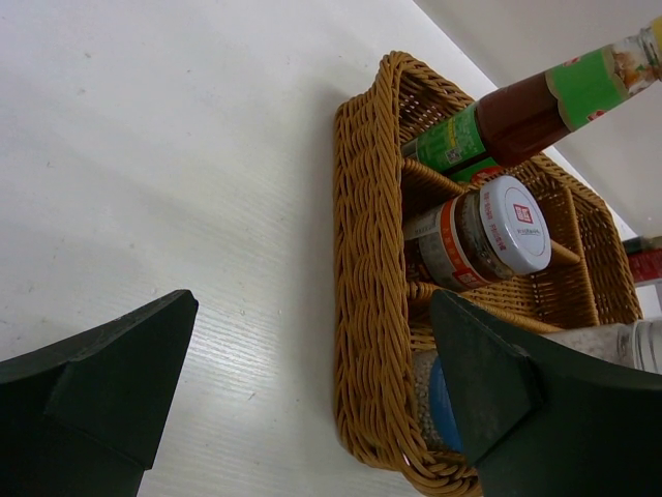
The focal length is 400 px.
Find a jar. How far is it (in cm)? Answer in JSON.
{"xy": [486, 237], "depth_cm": 23.2}
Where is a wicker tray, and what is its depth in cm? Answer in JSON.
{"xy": [383, 188], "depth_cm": 24.2}
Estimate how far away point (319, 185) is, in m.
0.292
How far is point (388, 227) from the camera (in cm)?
23.1
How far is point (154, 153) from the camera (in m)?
0.224
